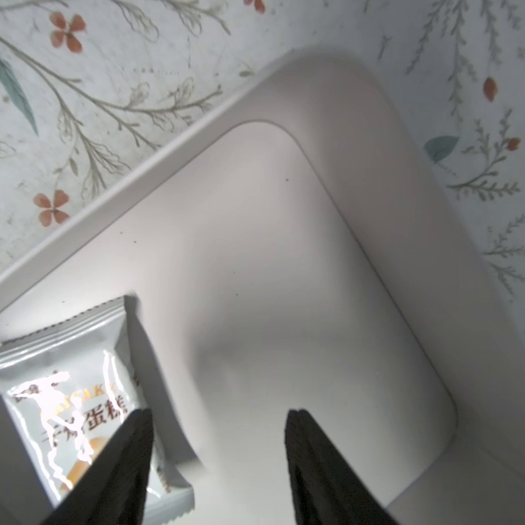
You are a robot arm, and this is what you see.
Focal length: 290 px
What is the Euclidean distance from the gripper fingertips to the white cookie packet at 61,376?
Around 62 mm, I'd say.

Along the gripper's pointing direction, how far is the fingertip plane from the floral-print table cover at 3,104?
That'd be 61 mm.

how much left or right till im lined up with the floral-print table cover at 3,104
From here, 84 mm to the left.

What's the end-effector-frame vertical offset between the gripper's line and the floral-print table cover at 3,104?
Nudge it 86 mm up.

